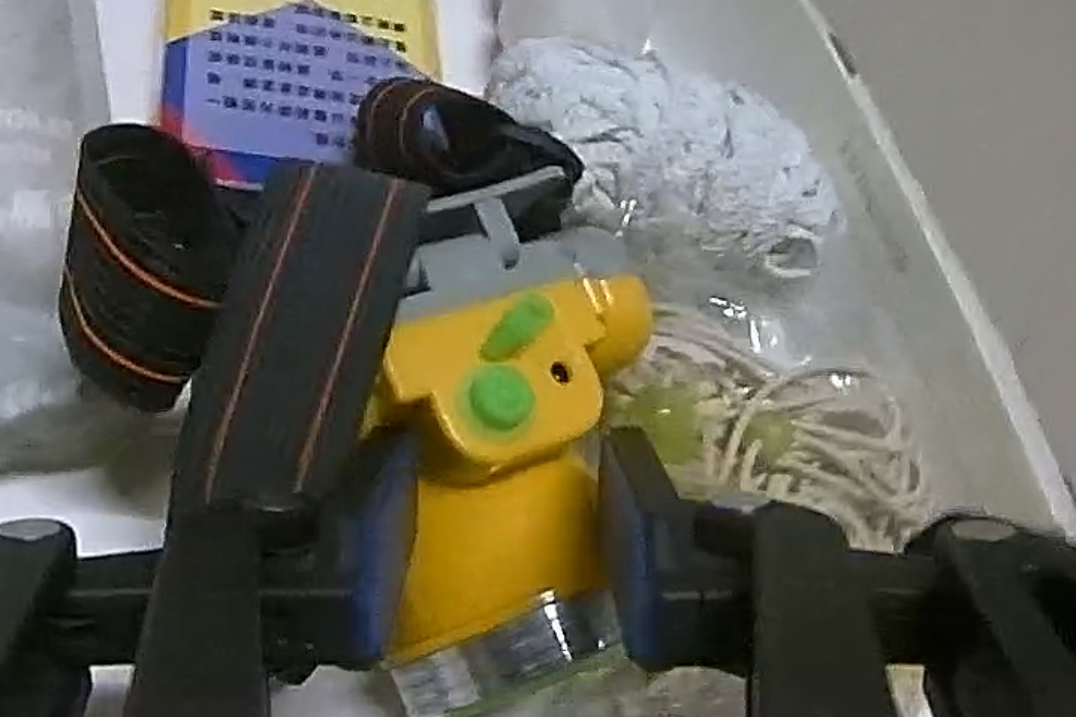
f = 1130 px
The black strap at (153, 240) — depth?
0.15 m.

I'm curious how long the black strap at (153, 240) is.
0.04 m.

